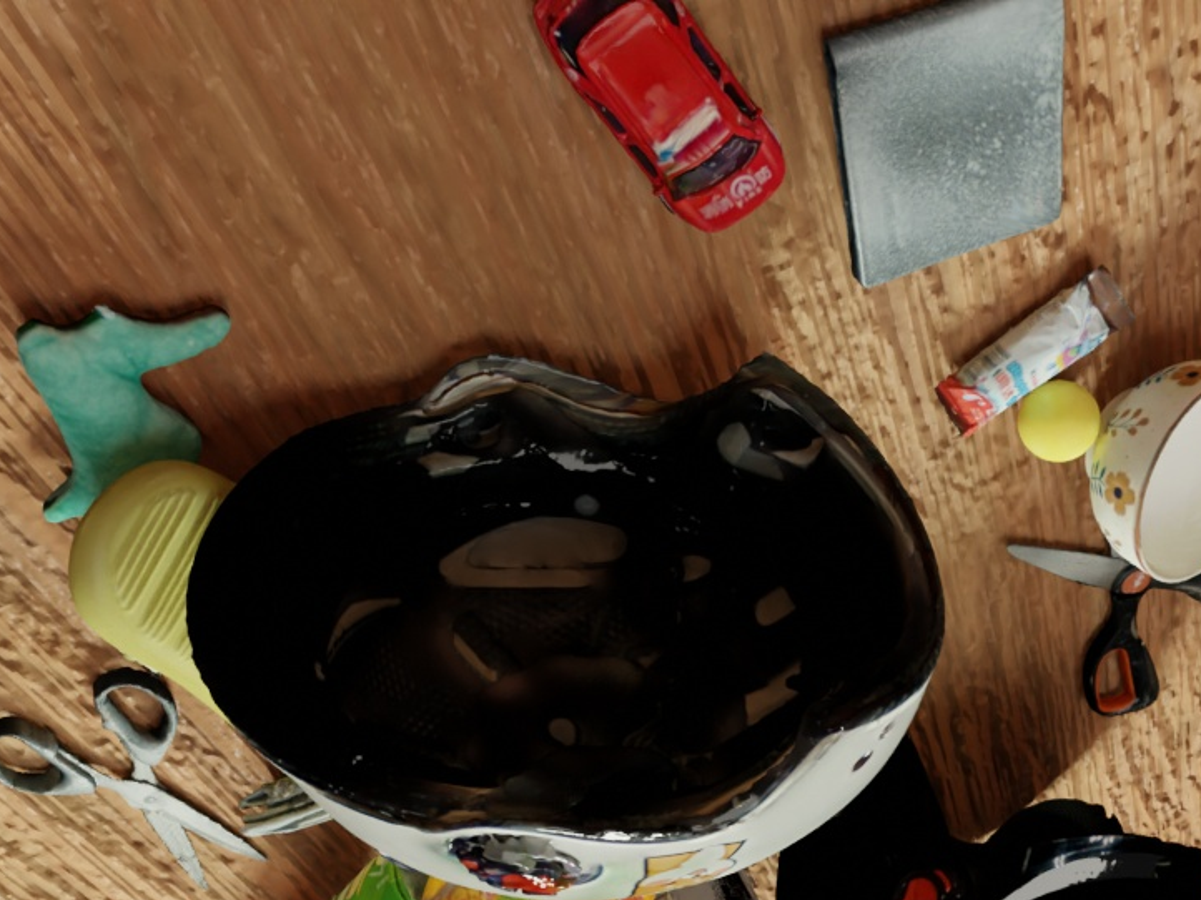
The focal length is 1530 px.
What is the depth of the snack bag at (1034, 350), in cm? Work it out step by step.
Endpoints: (946, 409), (1121, 290)
Real size: about 10.1 cm
Size in pixels = sqrt((1121 - 946)^2 + (409 - 290)^2) = 212 px
Depth = focal length * real size / size in pixels = 1530 * 10.1 / 212 = 72.9 cm
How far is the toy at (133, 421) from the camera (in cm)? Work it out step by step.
Endpoints: (86, 316), (86, 512)
Real size: about 7.4 cm
Size in pixels = 512 - 316 = 196 px
Depth = focal length * real size / size in pixels = 1530 * 7.4 / 196 = 57.8 cm
